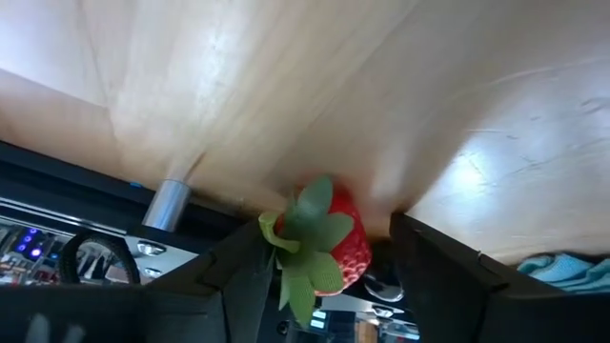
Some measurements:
### After a vertical flip (top swapped with bottom), which half of the image would the part of the teal cloth at (568, 272) be in, right or left?
Right.

### Moving the teal cloth at (568, 272) away from the photo's centre by pulling: which side is the puller on, right or left?
Right.

